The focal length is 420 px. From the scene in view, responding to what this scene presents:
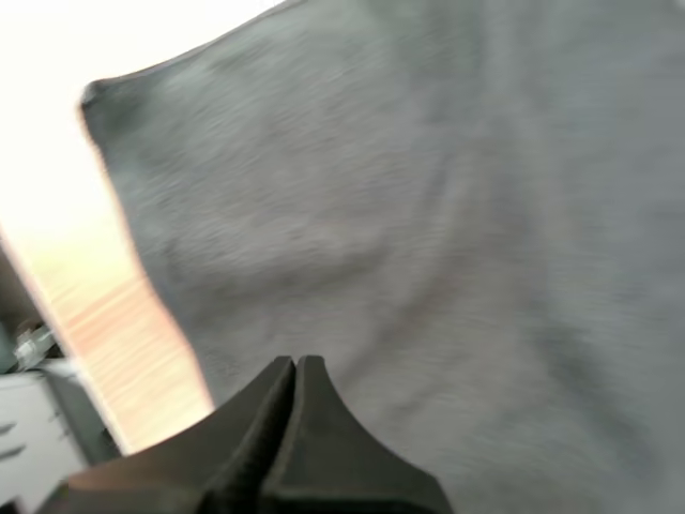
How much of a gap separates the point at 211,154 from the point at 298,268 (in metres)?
0.080

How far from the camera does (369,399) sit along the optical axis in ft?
0.665

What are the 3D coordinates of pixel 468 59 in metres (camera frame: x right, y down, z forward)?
(0.065, -0.108, 0.221)

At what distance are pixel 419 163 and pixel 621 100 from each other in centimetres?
11.1

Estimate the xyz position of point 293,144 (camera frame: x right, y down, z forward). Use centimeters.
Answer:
(-2.9, -6.2, 22.2)

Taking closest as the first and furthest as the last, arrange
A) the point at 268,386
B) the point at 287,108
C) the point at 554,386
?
the point at 268,386 → the point at 554,386 → the point at 287,108

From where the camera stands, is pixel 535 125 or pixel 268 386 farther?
pixel 535 125

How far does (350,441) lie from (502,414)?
0.156 meters

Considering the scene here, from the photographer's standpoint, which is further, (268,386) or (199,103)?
(199,103)

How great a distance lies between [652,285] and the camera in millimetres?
202

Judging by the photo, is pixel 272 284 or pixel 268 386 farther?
pixel 272 284

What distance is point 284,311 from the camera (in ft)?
0.695

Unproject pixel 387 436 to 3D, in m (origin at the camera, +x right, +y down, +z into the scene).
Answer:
(0.020, 0.085, 0.200)

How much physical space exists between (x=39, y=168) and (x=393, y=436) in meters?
0.244

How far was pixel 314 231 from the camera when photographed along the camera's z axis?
216mm

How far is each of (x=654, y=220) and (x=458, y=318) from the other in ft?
0.363

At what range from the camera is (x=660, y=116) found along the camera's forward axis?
213mm

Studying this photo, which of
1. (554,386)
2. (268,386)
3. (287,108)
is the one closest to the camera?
(268,386)

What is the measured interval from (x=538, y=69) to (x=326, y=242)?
145 mm

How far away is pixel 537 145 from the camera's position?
21.3cm

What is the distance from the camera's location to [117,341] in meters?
0.216

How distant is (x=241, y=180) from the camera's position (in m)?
0.223

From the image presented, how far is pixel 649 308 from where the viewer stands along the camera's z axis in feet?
0.657
